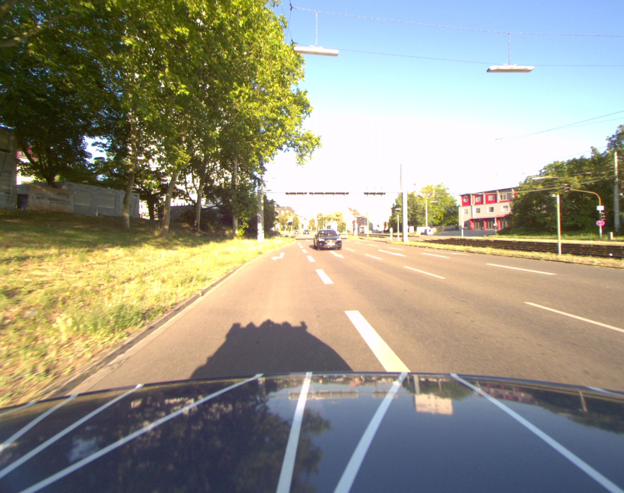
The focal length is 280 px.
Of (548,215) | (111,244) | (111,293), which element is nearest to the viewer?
(111,293)

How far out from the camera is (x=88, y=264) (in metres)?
9.66

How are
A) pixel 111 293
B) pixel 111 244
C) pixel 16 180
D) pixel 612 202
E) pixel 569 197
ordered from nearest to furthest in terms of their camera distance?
pixel 111 293 < pixel 111 244 < pixel 16 180 < pixel 612 202 < pixel 569 197

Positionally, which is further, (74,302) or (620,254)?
(620,254)

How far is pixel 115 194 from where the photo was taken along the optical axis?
27.1 m

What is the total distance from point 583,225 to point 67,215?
59861 mm

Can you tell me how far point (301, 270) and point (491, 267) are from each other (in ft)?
25.7

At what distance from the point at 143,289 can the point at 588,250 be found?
82.0 ft

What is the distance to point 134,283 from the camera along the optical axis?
8.54 meters

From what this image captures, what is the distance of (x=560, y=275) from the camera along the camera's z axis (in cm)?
958

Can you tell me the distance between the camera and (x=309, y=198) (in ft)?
102

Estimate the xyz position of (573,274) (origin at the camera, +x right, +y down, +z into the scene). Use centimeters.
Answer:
(894, 93, 976)

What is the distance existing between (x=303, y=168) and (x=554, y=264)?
886 inches

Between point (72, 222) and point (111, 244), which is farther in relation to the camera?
point (72, 222)

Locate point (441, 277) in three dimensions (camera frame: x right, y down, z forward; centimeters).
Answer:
(434, 103, 952)

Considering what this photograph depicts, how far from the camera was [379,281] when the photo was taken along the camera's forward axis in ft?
30.0

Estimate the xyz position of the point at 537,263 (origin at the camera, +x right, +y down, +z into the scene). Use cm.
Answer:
(1023, 74, 1294)

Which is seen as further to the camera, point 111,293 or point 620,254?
point 620,254

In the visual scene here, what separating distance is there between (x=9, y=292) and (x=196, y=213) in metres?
29.2

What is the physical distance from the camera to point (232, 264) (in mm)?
14058

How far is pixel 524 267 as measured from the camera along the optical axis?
11.7 meters

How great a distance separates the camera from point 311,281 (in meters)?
9.49

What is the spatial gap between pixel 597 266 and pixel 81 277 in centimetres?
1809
